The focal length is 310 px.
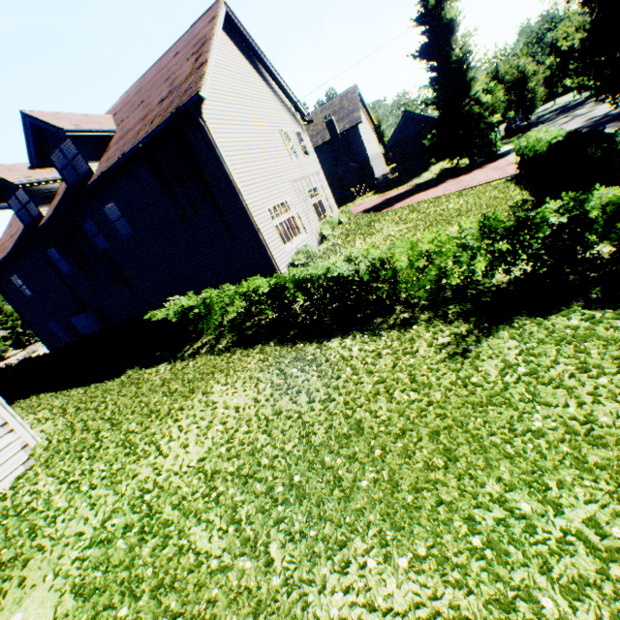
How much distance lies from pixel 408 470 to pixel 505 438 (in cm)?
120

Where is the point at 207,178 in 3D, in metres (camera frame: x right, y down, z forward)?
(-3.94, -5.06, 11.95)

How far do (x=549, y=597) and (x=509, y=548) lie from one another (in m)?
0.37

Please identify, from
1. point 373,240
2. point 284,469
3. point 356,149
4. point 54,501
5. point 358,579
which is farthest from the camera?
point 356,149

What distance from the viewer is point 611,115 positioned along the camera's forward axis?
68.4ft

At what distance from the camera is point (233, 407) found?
609 cm

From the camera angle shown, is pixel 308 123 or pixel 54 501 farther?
pixel 308 123

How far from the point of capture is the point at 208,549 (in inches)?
145

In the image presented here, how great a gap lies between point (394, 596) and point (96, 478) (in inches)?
215

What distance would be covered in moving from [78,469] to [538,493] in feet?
24.6

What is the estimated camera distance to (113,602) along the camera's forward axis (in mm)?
3449

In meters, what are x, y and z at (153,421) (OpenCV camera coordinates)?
(-3.37, 2.41, 6.67)

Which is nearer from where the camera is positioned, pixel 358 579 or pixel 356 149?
pixel 358 579

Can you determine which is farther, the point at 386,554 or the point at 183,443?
the point at 183,443

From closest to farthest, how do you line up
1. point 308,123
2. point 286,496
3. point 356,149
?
point 286,496, point 308,123, point 356,149

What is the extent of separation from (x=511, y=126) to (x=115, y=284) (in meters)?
39.9

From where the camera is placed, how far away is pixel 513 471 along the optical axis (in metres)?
3.34

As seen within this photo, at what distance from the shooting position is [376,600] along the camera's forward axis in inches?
106

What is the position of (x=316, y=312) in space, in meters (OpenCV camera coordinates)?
(0.19, 0.07, 9.17)

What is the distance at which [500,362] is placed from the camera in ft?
15.9

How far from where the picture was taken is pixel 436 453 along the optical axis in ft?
12.4

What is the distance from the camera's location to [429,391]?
4660 millimetres

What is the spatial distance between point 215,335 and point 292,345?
11.5 ft
